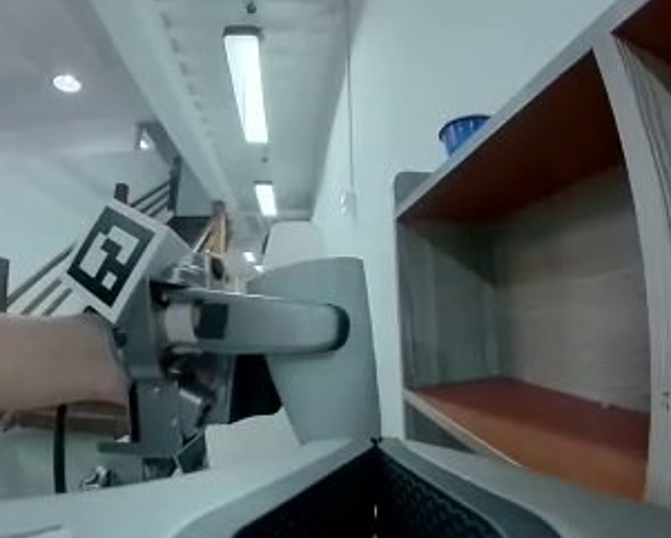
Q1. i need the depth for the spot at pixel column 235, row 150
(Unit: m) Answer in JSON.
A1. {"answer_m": 3.33}

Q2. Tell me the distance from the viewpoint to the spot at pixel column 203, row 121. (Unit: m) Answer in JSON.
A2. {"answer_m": 2.78}

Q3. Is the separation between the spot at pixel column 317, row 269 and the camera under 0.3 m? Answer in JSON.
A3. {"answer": true}

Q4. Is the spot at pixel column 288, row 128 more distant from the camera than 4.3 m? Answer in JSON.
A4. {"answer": false}

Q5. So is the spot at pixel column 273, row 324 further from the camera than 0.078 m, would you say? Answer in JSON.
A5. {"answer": true}

